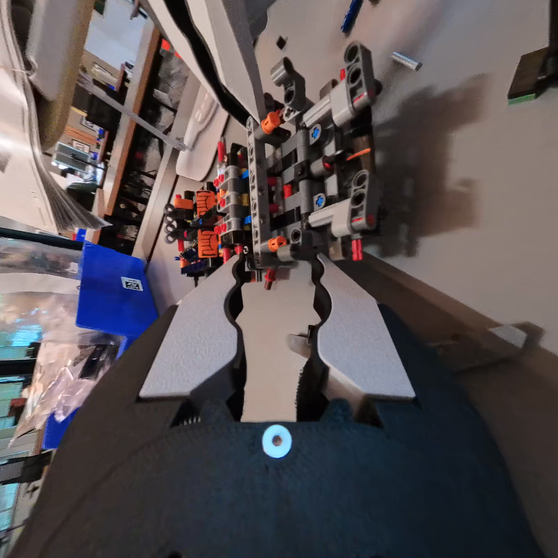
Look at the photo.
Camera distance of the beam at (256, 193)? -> approx. 129 mm
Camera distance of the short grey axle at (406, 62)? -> approx. 134 mm
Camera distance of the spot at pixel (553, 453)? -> approx. 75 mm
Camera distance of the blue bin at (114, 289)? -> approx. 373 mm
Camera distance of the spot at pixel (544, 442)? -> approx. 77 mm
